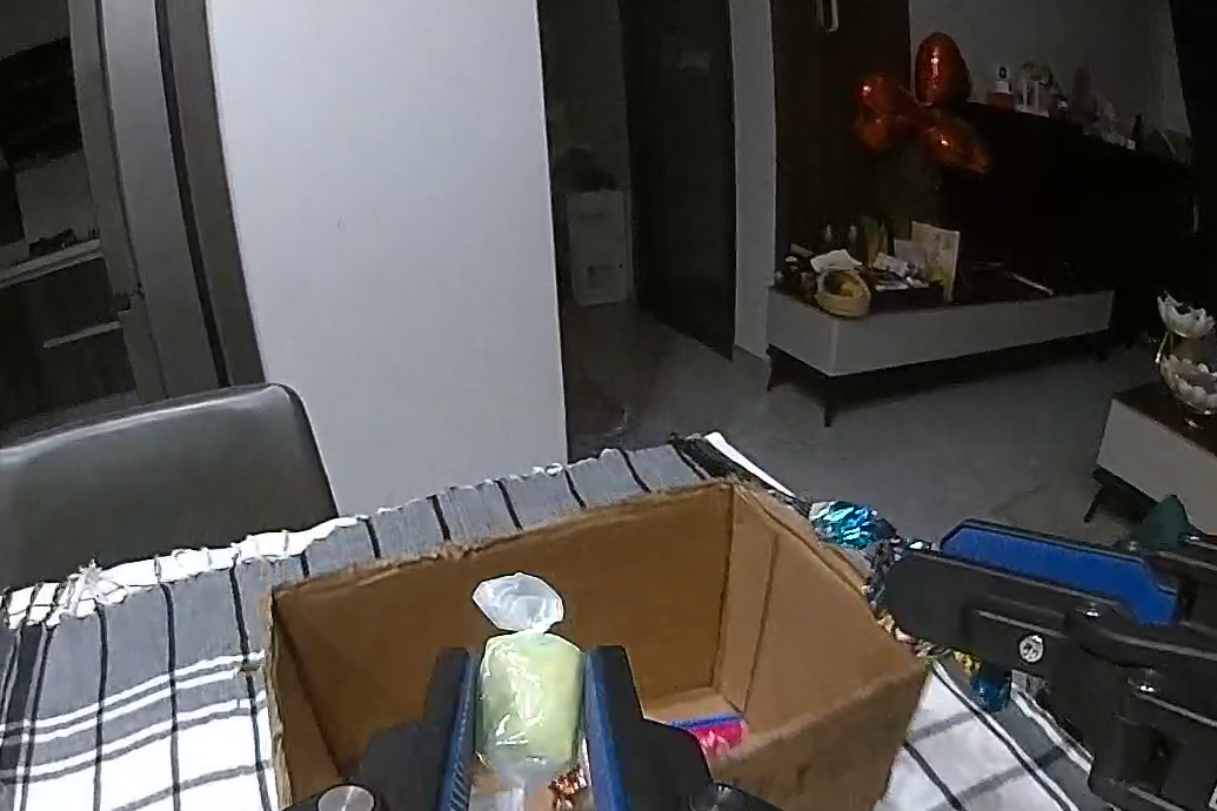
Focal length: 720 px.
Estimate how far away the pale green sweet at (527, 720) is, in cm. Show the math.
Actual size ~ 2.6 cm
Edge pixels: (524, 783), (533, 631)
Size in the image = sqrt((533 - 524)**2 + (783 - 631)**2) = 152 px
Depth = focal length * actual size / size in the image = 720 * 2.6 / 152 = 12.3 cm
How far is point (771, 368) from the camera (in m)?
2.546
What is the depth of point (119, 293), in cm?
135.2
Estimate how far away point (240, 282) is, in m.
1.199
